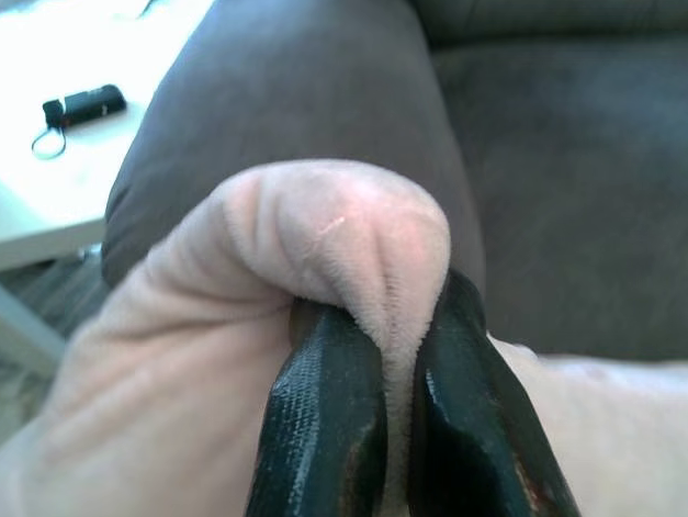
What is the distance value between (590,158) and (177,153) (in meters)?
0.40

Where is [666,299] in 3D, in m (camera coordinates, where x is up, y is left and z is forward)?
(-0.035, -0.276, 0.372)

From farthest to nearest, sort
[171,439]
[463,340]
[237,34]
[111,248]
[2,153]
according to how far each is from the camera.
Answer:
1. [2,153]
2. [237,34]
3. [111,248]
4. [171,439]
5. [463,340]

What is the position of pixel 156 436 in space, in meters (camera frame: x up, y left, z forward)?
(-0.043, 0.046, 0.108)

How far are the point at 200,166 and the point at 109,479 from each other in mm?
188

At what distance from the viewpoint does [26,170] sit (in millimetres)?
641

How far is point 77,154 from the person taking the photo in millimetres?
663

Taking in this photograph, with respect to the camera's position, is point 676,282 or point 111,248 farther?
point 676,282

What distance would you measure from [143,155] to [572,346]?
0.36 meters

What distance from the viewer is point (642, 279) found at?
1.234 ft

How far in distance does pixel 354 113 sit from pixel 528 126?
26.7 cm

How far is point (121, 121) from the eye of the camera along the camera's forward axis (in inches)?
28.13

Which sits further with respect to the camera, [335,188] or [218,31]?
[218,31]

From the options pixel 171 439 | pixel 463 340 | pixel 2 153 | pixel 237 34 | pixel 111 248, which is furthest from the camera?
pixel 2 153

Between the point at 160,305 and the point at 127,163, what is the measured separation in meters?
0.21

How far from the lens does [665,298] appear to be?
0.37 meters

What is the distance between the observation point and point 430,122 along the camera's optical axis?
37.1 cm

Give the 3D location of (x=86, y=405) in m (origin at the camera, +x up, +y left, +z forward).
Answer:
(-0.037, 0.064, 0.111)

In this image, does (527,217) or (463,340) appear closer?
(463,340)

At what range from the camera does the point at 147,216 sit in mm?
252

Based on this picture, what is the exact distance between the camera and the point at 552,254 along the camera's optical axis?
387mm

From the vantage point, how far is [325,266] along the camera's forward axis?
69mm

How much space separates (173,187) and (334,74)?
155 mm
